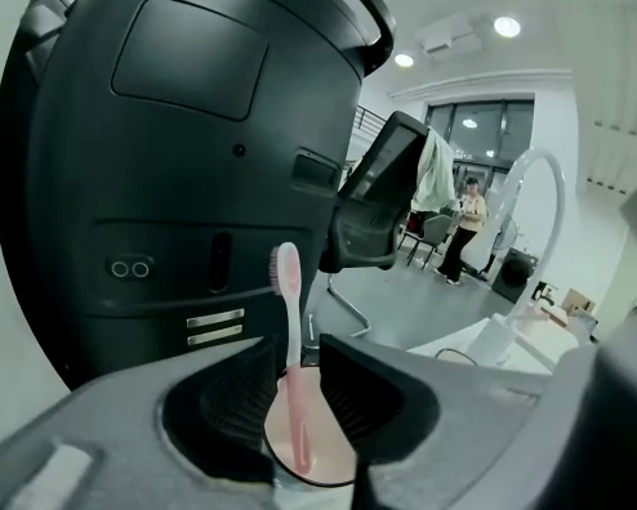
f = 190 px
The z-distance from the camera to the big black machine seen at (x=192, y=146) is 17 centimeters.
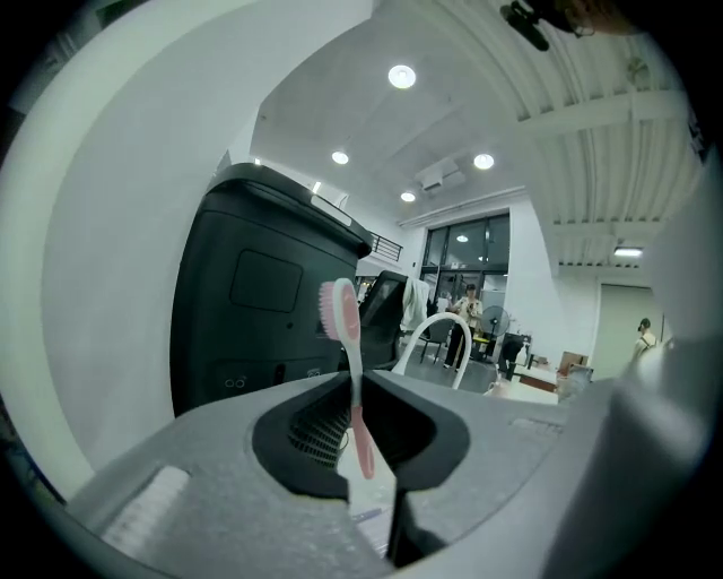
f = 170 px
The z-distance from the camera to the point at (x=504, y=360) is 306 centimeters.
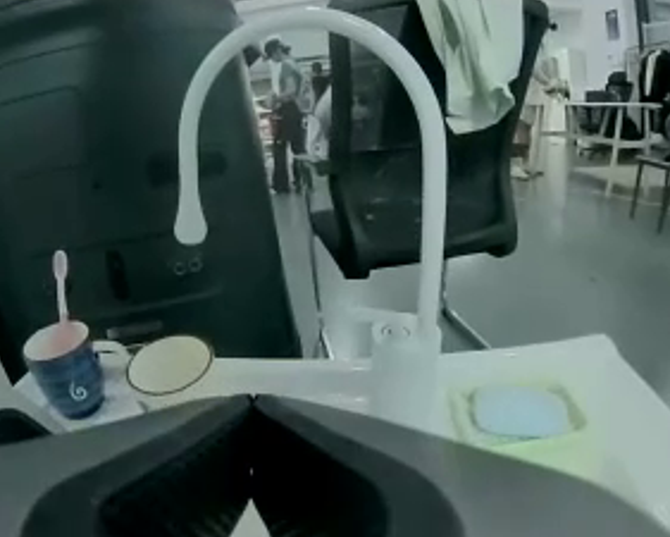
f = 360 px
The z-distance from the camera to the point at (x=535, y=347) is 39 centimeters.
